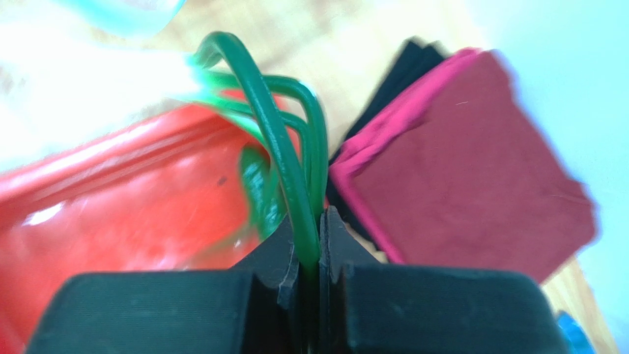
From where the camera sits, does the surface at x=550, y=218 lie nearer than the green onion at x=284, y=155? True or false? false
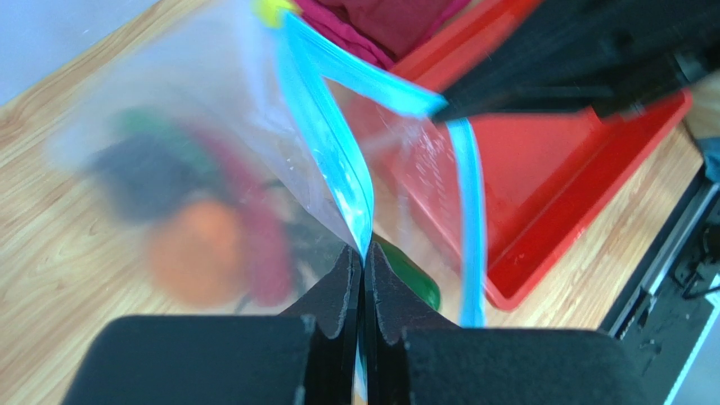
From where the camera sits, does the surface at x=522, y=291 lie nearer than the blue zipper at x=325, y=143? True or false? false
